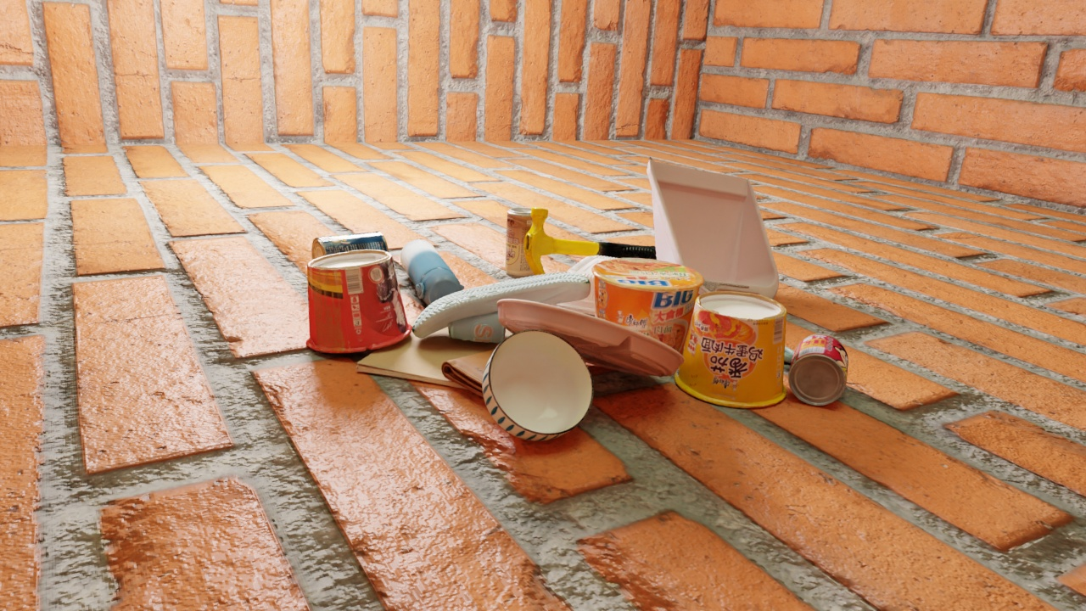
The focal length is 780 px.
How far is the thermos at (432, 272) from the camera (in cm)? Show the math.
Edge pixels: (407, 243), (443, 296)
Real size across the line of sight ~ 10.3 cm
Apparent size = sqrt((443 - 407)**2 + (296 - 243)**2) = 64 px
Distance = focal length * real size / apparent size = 780 * 10.3 / 64 = 125.5 cm
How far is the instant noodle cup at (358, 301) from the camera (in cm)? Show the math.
Edge pixels: (358, 250), (358, 352)
Real size across the line of sight ~ 13.4 cm
Apparent size = 352 - 250 = 102 px
Distance = focal length * real size / apparent size = 780 * 13.4 / 102 = 102.5 cm
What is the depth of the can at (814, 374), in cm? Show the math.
Edge pixels: (817, 334), (817, 406)
Real size across the line of sight ~ 8.9 cm
Apparent size = 406 - 334 = 72 px
Distance = focal length * real size / apparent size = 780 * 8.9 / 72 = 96.4 cm
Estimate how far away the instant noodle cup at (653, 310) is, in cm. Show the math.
Edge pixels: (591, 270), (694, 303)
Real size across the line of sight ~ 14.7 cm
Apparent size = sqrt((694 - 591)**2 + (303 - 270)**2) = 108 px
Distance = focal length * real size / apparent size = 780 * 14.7 / 108 = 106.2 cm
